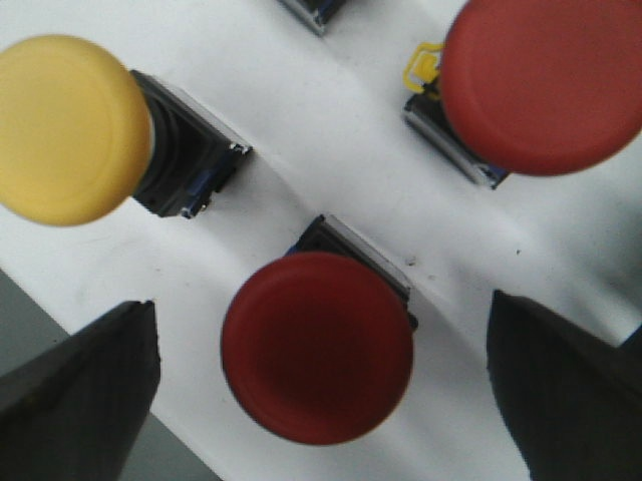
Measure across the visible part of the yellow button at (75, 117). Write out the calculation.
Real span ≈ 3.6 cm
Edge pixels: (75, 37), (75, 223)
Span in the image = 223 - 37 = 186 px
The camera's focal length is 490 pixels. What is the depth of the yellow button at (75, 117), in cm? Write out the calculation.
Depth = focal length · real span / span in the image = 490 · 3.6 / 186 = 9.5 cm
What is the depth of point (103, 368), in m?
0.080
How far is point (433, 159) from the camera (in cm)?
16.2
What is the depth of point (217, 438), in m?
0.177
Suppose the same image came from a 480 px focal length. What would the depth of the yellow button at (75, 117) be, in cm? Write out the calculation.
Depth = focal length · real span / span in the image = 480 · 3.6 / 186 = 9.3 cm
